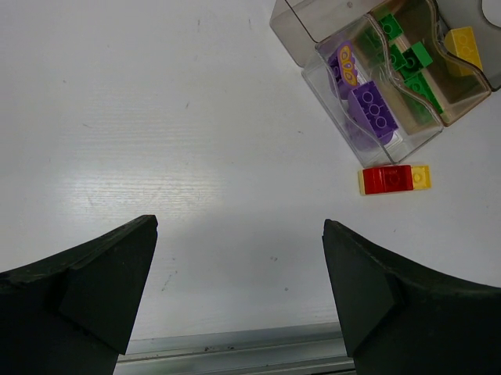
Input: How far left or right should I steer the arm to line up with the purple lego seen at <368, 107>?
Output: Right 0.139 m.
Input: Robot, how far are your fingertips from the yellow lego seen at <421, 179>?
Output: 0.341 m.
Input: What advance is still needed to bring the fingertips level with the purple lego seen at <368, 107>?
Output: 0.215 m.
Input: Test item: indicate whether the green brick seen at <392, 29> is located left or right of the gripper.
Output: Right.
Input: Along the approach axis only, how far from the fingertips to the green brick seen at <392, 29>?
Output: 0.329 m.
